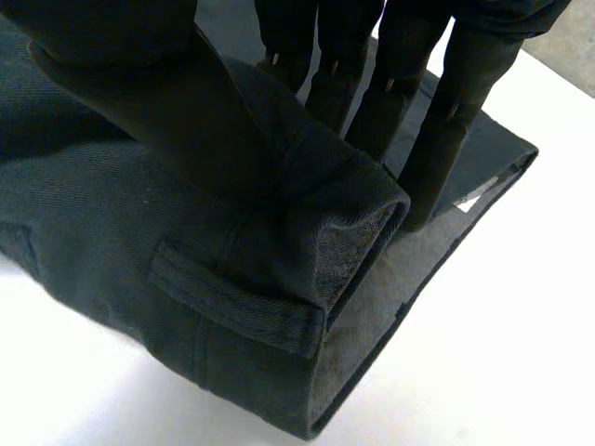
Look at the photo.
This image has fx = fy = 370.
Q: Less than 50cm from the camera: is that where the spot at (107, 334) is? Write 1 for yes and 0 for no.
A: 1
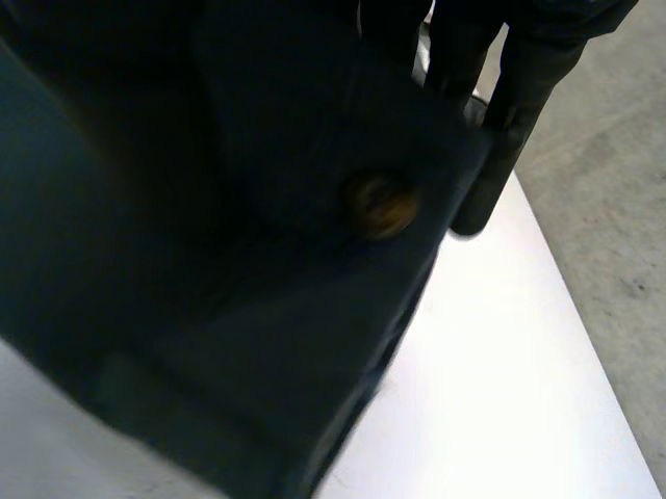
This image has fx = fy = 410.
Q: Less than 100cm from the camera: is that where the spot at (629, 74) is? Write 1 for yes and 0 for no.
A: 1
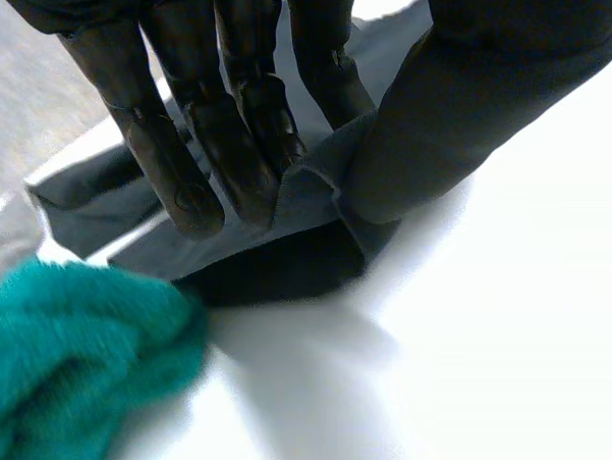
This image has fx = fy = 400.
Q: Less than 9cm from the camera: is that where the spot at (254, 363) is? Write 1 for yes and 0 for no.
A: 0
